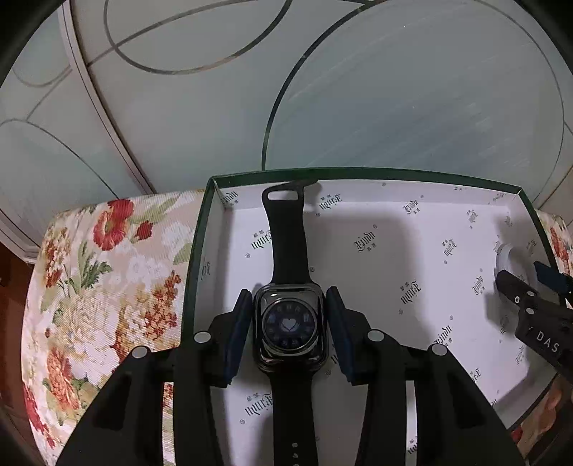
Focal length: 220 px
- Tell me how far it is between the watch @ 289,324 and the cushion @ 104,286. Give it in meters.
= 0.165
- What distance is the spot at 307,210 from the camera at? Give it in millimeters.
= 164
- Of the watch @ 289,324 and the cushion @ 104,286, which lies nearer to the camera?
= watch
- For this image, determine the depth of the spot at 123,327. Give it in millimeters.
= 121
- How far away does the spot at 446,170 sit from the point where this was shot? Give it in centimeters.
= 19.7
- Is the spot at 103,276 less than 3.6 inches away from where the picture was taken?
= Nope
